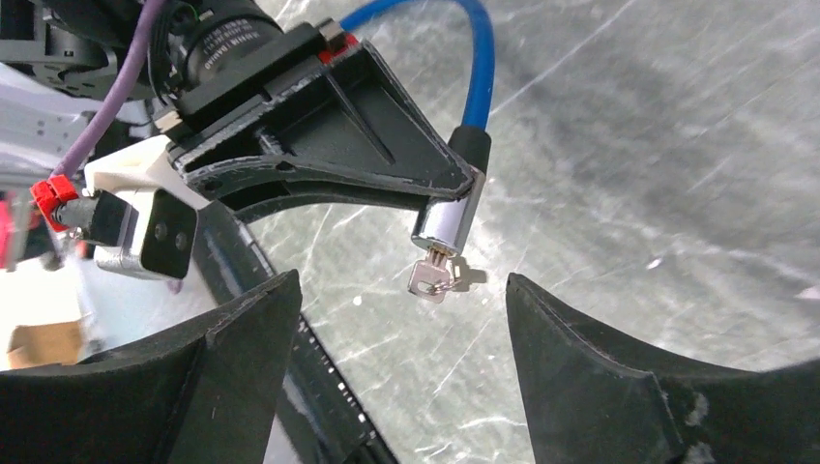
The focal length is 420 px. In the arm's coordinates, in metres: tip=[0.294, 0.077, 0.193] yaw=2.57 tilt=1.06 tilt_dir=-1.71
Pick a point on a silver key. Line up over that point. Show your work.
Silver key: pixel (434, 282)
Where the gripper would land: (569, 266)
Offset right in the image ≈ -0.014 m
Offset up in the image ≈ -0.003 m
Image right, in the arm's axes = (cos(yaw), sin(yaw)) = (cos(2.57), sin(2.57)) = (-0.841, 0.541)
Image up, in the arm's axes = (-sin(yaw), cos(yaw)) = (-0.541, -0.841)
Move = offset right × image right + offset up × image up = -0.014 × (-0.841, 0.541) + (-0.003) × (-0.541, -0.841) = (0.013, -0.005) m
Target = tip + move = (0.294, 0.077) + (0.013, -0.005) = (0.307, 0.072) m
Length of the move = √(0.013² + (-0.005)²) = 0.014 m
Lined up already (within 0.02 m)? 0.014 < 0.02, so yes
